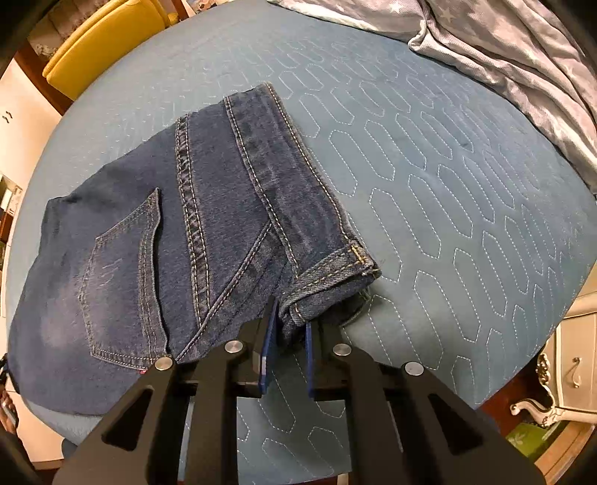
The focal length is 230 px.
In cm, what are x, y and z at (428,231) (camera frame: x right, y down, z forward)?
(8.9, -1.1, 14.2)

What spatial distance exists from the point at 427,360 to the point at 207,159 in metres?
0.198

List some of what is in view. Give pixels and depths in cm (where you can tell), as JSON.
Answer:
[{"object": "leg hem", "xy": [328, 276], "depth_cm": 10.9}, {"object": "blue quilted bed cover", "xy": [448, 194], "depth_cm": 14.8}, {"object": "crumpled grey blanket", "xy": [522, 56]}, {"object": "white ornate cabinet", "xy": [571, 358]}, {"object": "yellow chair", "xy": [101, 41]}]

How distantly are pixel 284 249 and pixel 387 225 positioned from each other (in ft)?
0.233

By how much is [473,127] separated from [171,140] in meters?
0.289

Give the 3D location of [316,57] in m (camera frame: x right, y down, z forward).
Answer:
(0.021, -0.256, 0.233)

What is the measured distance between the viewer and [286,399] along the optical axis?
0.119 m

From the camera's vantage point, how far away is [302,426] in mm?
112

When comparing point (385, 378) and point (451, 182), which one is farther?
point (451, 182)

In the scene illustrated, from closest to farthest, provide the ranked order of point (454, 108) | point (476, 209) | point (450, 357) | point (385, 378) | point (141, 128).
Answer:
point (385, 378)
point (450, 357)
point (476, 209)
point (454, 108)
point (141, 128)

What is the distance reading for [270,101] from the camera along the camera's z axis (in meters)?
0.149

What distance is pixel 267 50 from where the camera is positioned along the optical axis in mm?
262

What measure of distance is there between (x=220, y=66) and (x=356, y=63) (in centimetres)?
20.8

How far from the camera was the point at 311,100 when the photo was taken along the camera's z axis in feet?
0.647

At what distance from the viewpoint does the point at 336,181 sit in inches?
6.39

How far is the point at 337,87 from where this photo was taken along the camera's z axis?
0.201 m

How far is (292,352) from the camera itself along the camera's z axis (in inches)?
5.06

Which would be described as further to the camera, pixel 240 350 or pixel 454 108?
pixel 454 108
